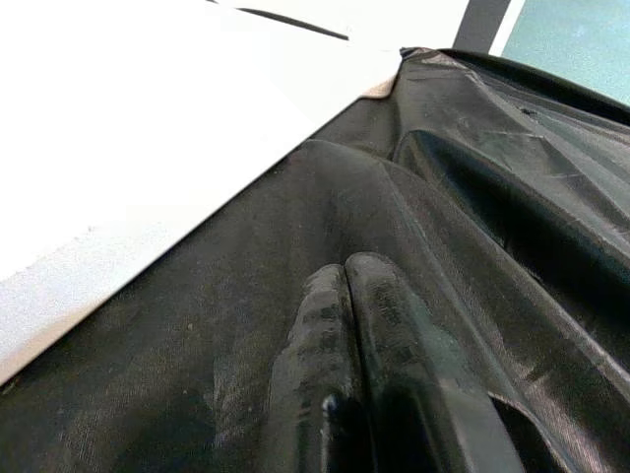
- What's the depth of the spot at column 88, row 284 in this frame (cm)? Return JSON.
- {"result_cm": 10.6}
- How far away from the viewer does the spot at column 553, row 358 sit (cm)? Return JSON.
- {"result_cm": 9.4}
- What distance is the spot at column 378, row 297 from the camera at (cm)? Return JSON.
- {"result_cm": 6.9}
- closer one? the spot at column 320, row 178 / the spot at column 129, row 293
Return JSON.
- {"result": "spot at column 129, row 293"}
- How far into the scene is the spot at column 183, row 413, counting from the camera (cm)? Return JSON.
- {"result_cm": 8.9}
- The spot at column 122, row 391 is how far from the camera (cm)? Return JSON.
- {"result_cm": 9.2}
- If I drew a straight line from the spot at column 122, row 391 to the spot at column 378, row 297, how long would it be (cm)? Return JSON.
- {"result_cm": 6.6}
